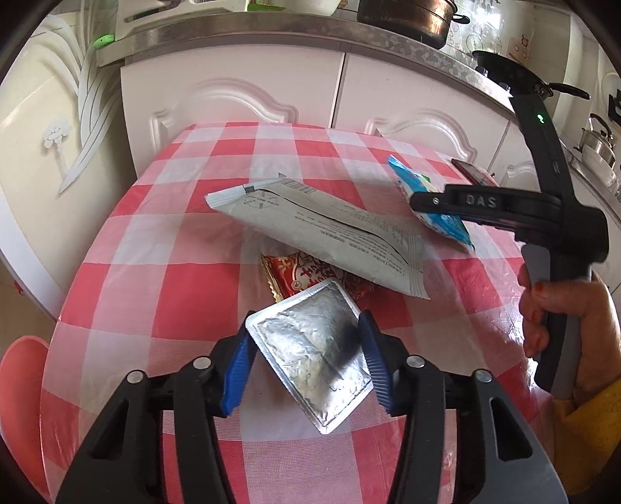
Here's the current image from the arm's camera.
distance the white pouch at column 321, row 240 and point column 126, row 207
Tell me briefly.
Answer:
Roughly 200 millimeters.
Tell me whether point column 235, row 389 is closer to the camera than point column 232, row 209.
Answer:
yes
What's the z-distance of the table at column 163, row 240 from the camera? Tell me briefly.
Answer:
The table at column 163, row 240 sits about 163 millimeters away.
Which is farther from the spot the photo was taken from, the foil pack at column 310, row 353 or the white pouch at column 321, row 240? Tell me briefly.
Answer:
My answer is the white pouch.
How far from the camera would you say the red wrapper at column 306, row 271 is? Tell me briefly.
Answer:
The depth is 139 millimeters.
